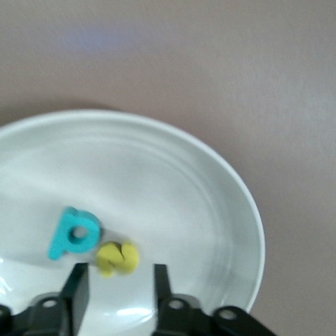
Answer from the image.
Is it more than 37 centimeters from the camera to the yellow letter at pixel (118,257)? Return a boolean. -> False
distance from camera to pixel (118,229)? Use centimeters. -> Around 18 centimeters.
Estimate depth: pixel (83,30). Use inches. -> It's roughly 6 inches from the lens.
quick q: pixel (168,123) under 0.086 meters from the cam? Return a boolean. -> False
